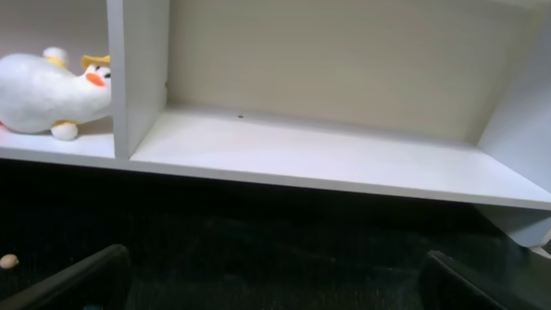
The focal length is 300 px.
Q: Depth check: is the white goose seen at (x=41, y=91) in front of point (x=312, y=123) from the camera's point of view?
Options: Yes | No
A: Yes
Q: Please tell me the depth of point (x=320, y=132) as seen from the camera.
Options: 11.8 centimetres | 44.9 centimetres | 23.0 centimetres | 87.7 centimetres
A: 44.9 centimetres
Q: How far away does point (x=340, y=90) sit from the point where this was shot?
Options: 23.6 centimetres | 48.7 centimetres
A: 48.7 centimetres
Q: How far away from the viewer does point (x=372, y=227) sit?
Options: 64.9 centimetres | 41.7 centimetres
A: 41.7 centimetres
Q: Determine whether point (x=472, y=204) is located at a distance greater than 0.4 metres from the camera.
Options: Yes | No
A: Yes
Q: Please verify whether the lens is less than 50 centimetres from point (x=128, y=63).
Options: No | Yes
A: Yes
